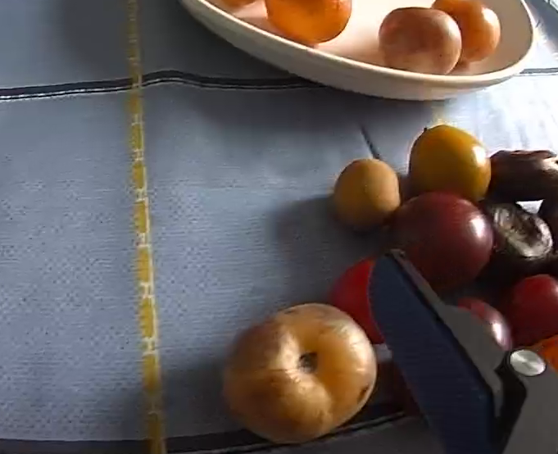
Tell me which of the spot at (376, 69) and the spot at (115, 262) sits nearer to the lens. -> spot at (115, 262)
Which is at less depth: the spot at (270, 309) or the spot at (398, 290)? -> spot at (398, 290)
How far into the scene is the spot at (191, 377), counting from the camera (cm)? -> 15.8
